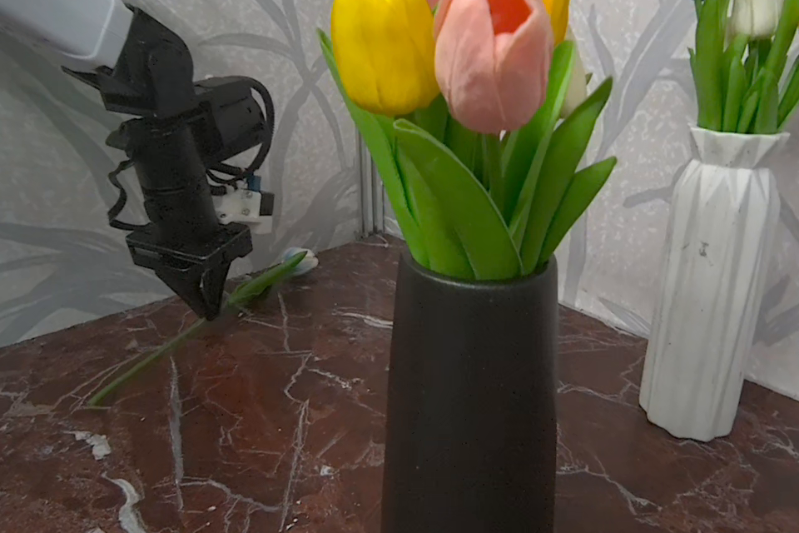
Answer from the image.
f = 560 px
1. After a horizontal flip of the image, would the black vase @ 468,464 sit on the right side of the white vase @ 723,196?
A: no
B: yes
B: yes
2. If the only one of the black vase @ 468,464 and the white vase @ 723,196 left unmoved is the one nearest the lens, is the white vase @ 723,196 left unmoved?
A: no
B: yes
A: no
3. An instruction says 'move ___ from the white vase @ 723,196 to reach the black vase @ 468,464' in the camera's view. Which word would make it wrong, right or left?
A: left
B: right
B: right
